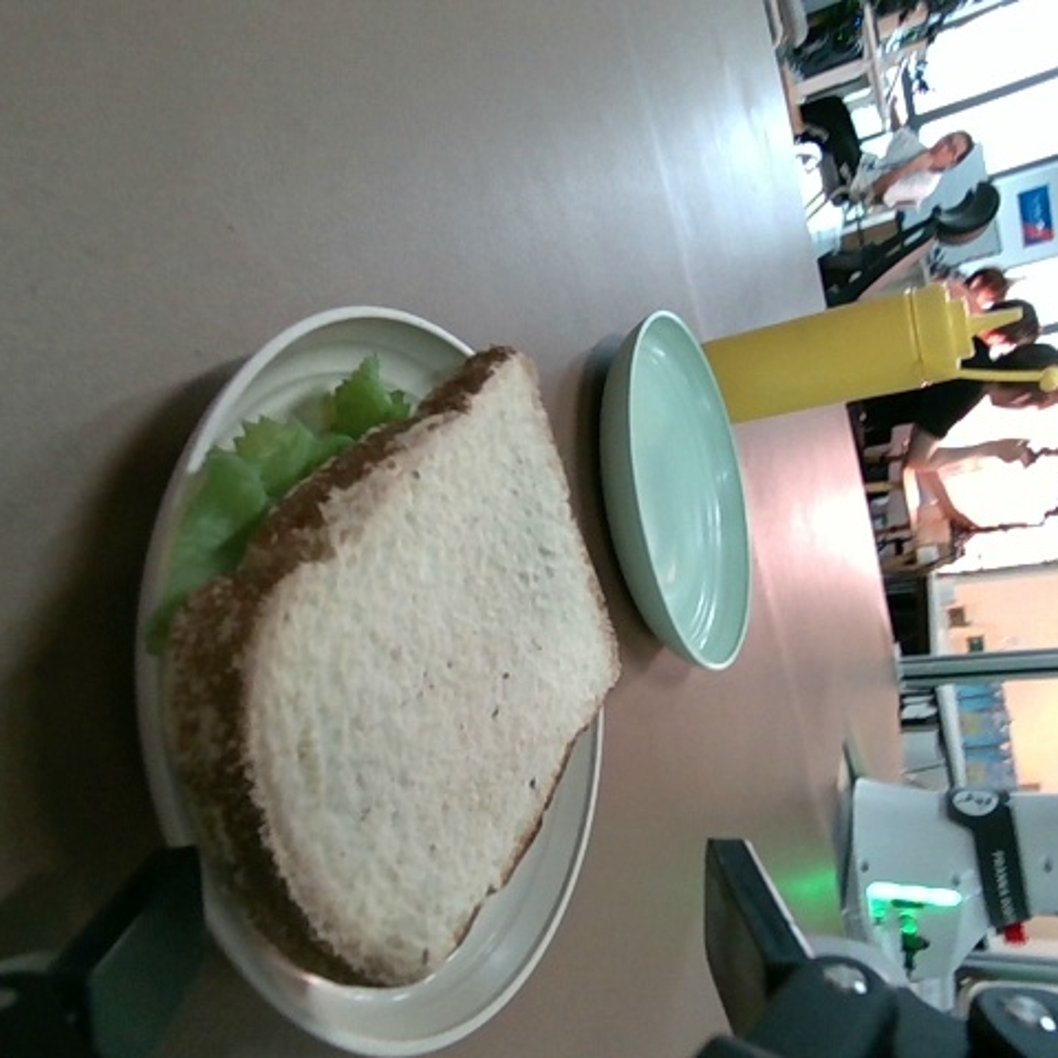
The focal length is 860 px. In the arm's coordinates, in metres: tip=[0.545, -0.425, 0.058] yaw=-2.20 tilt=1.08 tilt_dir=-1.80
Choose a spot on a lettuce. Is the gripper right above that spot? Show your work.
Lettuce: at (263, 474)
Going straight down, the gripper lands at: (418, 859)
Gap right in the image ≈ -0.023 m
Gap up in the image ≈ 0.080 m
Image right, in the arm's axes = (cos(yaw), sin(yaw)) = (cos(-2.20), sin(-2.20)) = (-0.589, -0.808)
Image up, in the arm's axes = (-sin(yaw), cos(yaw)) = (0.808, -0.589)
Move = gap right × image right + gap up × image up = -0.023 × (-0.589, -0.808) + 0.080 × (0.808, -0.589) = (0.078, -0.029) m
Target = tip + move = (0.545, -0.425) + (0.078, -0.029) = (0.623, -0.454) m
Distance to move = √(0.078² + (-0.029)²) = 0.083 m
Lined up (within 0.02 m)? 0.083 ≥ 0.02, so no
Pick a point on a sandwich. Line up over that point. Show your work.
Sandwich: at (395, 719)
Going straight down, the gripper lands at: (418, 859)
Gap right in the image ≈ -0.008 m
Gap up in the image ≈ 0.028 m
Image right, in the arm's axes = (cos(yaw), sin(yaw)) = (cos(-2.20), sin(-2.20)) = (-0.589, -0.808)
Image up, in the arm's axes = (-sin(yaw), cos(yaw)) = (0.808, -0.589)
Move = gap right × image right + gap up × image up = -0.008 × (-0.589, -0.808) + 0.028 × (0.808, -0.589) = (0.027, -0.010) m
Target = tip + move = (0.545, -0.425) + (0.027, -0.010) = (0.572, -0.435) m
Distance to move = √(0.027² + (-0.010)²) = 0.029 m
Already lined up (within 0.02 m)? 0.029 ≥ 0.02, so no
